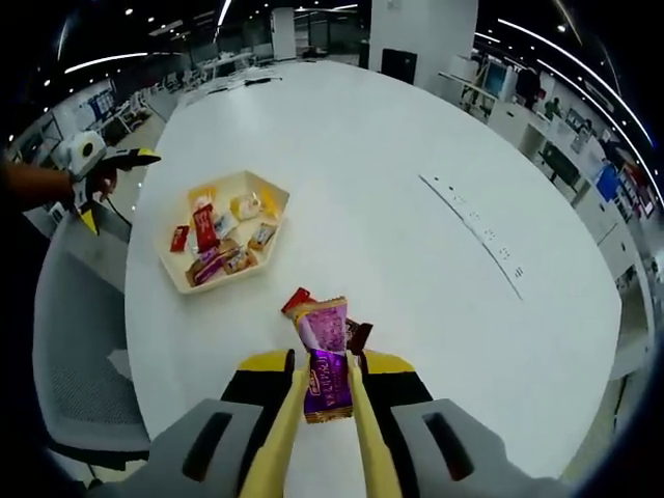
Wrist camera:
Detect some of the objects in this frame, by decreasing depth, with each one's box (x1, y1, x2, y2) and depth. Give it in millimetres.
- beige hexagonal tray: [155, 171, 289, 294], 336 mm
- red candy wrapper: [193, 204, 219, 253], 280 mm
- red candy wrapper: [170, 225, 189, 252], 277 mm
- dark brown candy wrapper: [345, 319, 372, 356], 217 mm

